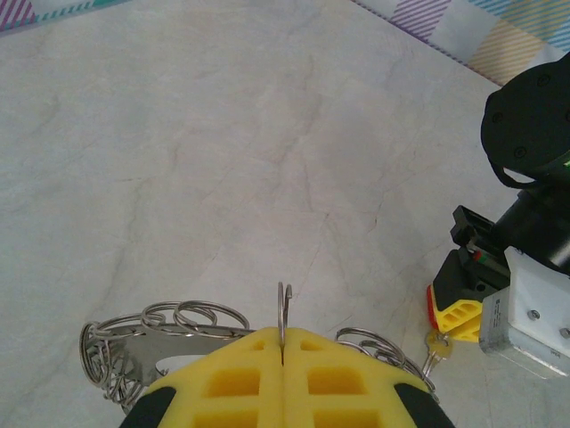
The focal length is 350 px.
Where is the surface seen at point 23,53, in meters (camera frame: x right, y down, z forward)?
(-0.294, -0.185, 0.398)

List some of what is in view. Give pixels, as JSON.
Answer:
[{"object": "keyring", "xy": [178, 319]}]

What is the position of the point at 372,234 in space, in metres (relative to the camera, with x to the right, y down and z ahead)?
(0.096, 0.020, 0.363)

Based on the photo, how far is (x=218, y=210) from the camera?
337 mm

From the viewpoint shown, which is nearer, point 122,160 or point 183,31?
point 122,160

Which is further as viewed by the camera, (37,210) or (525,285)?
(37,210)

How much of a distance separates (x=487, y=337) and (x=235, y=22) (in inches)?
21.07

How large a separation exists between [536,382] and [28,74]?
59.6cm

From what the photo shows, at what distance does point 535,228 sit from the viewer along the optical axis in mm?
236

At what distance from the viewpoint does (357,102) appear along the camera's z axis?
19.32 inches

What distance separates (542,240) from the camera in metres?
0.233

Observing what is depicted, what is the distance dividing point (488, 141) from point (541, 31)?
1.833ft

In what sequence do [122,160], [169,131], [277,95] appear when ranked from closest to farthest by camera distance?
[122,160]
[169,131]
[277,95]

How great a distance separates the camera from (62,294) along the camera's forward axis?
0.263 m

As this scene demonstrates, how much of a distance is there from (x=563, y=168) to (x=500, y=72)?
0.589 m

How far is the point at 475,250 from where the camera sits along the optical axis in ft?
0.813

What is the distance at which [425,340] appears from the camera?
309 mm

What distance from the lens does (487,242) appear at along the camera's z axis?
9.88 inches
